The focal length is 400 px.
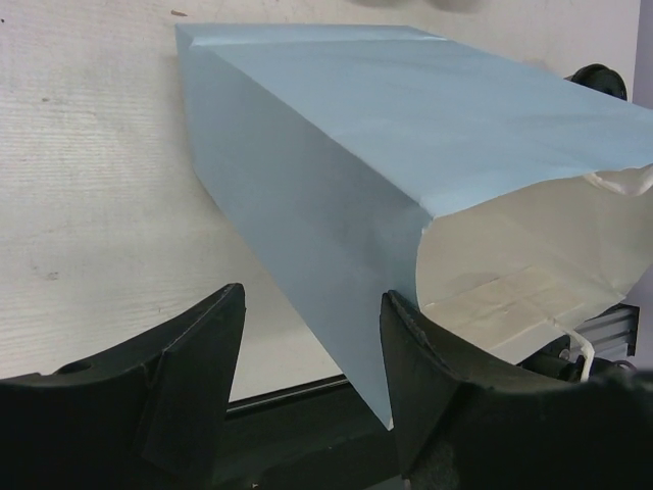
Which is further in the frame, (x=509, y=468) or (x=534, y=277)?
(x=534, y=277)

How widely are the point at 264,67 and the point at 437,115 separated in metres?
0.095

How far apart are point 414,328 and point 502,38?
527mm

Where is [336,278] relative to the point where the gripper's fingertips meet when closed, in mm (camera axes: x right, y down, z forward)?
(10, -5, 24)

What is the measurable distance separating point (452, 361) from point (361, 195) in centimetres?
7.7

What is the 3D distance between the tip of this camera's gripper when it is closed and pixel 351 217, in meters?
0.033

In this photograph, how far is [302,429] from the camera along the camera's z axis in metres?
0.422

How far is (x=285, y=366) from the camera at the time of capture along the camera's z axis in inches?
15.96

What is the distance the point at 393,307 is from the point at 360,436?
0.392 meters

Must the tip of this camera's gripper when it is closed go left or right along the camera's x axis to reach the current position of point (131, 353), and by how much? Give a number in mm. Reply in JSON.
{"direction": "left", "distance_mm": 35}

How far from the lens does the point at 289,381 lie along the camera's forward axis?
16.13 inches

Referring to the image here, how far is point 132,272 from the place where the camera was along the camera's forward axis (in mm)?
330

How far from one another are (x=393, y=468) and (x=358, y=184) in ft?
1.504

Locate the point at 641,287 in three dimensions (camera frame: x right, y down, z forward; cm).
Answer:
(56.6, 6.7, 70.8)

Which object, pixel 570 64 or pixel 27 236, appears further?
pixel 570 64

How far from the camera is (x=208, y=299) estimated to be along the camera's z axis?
0.126 metres

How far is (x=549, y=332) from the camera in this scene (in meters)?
0.250

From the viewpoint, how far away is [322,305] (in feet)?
0.626

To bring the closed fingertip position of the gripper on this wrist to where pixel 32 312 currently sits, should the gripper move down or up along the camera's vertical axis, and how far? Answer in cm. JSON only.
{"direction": "down", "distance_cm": 3.1}

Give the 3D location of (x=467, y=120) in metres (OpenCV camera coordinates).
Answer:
(0.062, -0.055, 0.172)

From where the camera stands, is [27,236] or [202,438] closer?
[202,438]

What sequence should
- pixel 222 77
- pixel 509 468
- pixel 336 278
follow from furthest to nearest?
pixel 222 77 > pixel 336 278 > pixel 509 468

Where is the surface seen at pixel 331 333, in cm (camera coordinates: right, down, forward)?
(0.3, 4.0, 19.1)

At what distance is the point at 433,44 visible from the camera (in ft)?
0.936

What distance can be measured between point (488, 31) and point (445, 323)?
16.04 inches

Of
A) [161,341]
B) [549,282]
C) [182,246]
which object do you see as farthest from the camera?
[182,246]

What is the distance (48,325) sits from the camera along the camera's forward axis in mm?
306
